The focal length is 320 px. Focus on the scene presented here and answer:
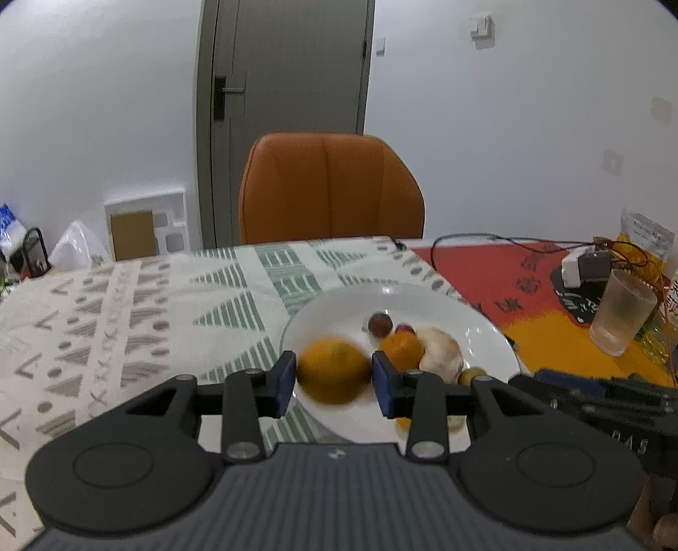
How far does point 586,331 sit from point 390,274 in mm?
306

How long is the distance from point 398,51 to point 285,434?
1.511m

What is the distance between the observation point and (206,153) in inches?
52.73

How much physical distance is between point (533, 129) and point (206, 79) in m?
1.352

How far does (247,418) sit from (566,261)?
0.562 m

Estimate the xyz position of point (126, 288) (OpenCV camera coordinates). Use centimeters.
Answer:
(-26.6, 0.6, 33.7)

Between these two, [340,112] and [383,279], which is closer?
[383,279]

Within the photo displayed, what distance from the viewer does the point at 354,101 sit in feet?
4.792

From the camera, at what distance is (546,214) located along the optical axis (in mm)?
694

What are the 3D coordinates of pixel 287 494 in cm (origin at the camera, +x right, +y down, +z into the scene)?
(-0.9, 3.8, 4.7)

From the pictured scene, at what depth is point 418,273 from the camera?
1.341ft

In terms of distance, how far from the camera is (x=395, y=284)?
0.329 metres

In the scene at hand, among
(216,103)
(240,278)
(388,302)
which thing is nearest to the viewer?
(388,302)

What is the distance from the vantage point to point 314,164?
0.692 m

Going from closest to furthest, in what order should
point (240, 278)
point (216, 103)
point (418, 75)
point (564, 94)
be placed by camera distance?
1. point (240, 278)
2. point (564, 94)
3. point (418, 75)
4. point (216, 103)

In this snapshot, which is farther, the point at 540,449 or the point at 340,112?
the point at 340,112

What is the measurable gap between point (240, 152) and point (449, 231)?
40.78 inches

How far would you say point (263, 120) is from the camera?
4.464ft

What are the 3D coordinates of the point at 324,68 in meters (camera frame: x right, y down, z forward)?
(-0.061, -1.077, 1.320)

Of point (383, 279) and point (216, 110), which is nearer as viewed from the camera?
point (383, 279)

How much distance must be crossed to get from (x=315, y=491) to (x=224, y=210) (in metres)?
1.624

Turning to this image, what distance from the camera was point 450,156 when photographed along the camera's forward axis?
3.311 ft

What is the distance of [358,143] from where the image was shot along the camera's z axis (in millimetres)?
739
